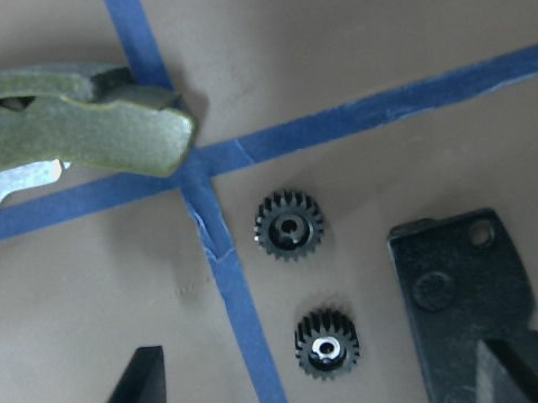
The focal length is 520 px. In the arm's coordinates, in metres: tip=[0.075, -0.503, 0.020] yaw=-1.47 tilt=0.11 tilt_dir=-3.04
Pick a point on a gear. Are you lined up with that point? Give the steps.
Gear: at (324, 343)
Spot straight below the gripper: (314, 329)
Gap right in the picture ≈ 0.003 m
Gap up in the picture ≈ -0.005 m
Picture right, in the arm's axes = (cos(yaw), sin(yaw)) = (cos(-1.47), sin(-1.47)) = (0.101, -0.995)
Picture up, in the arm's axes = (-sin(yaw), cos(yaw)) = (0.995, 0.101)
Move = gap right × picture right + gap up × picture up = 0.003 × (0.101, -0.995) + (-0.005) × (0.995, 0.101) = (-0.005, -0.003) m
New position = tip + move = (0.075, -0.503) + (-0.005, -0.003) = (0.070, -0.506) m
Length of the move = √((-0.005)² + (-0.003)²) = 0.006 m
Lined up (within 0.02 m)? 0.006 < 0.02, so yes
